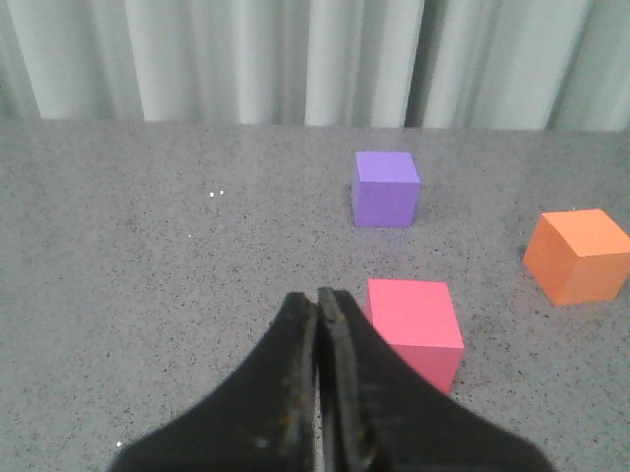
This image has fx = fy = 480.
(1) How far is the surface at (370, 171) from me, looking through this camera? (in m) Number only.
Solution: 0.49
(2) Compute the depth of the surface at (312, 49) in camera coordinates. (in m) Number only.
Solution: 0.64
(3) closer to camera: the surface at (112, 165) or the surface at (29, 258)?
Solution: surface at (29, 258)
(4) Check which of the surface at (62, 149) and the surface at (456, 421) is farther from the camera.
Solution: surface at (62, 149)
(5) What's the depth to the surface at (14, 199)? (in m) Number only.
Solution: 0.53
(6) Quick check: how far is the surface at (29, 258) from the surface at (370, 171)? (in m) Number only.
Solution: 0.34
